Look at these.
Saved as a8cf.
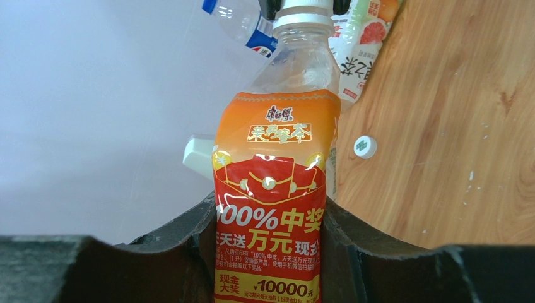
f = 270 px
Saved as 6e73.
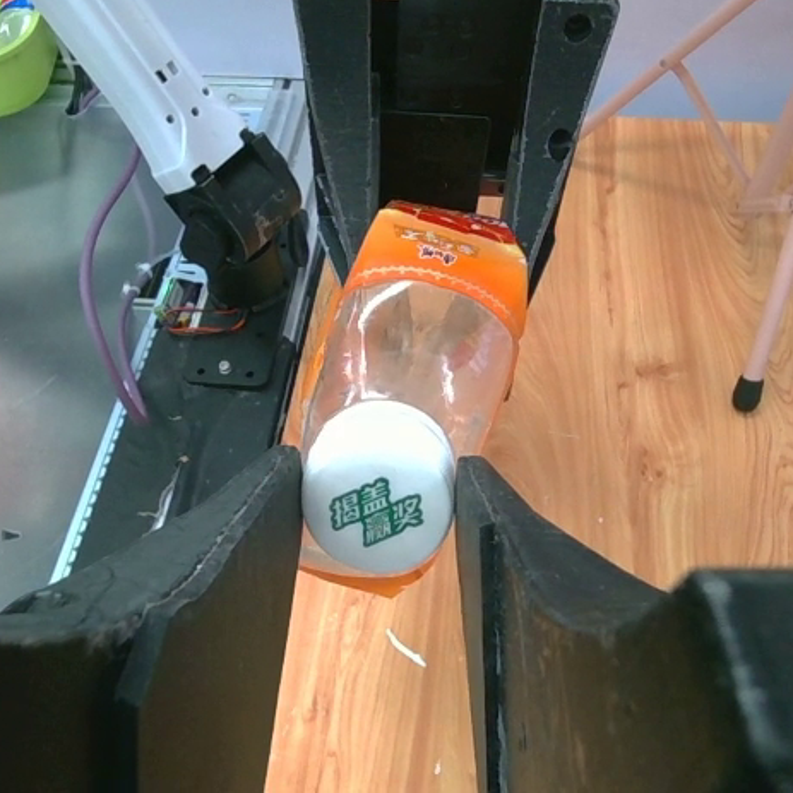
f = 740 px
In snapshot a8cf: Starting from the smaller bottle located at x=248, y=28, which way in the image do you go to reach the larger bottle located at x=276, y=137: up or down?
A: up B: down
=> B
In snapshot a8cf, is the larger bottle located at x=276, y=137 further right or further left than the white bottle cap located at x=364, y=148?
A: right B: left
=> B
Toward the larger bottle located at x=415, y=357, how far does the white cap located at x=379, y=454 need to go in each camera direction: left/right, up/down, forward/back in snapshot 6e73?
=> 7 mm right, 20 mm up and 27 mm forward
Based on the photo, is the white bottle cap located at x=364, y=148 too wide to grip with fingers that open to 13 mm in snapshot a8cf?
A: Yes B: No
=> A
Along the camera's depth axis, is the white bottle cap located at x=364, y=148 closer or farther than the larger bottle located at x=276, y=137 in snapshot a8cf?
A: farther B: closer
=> A
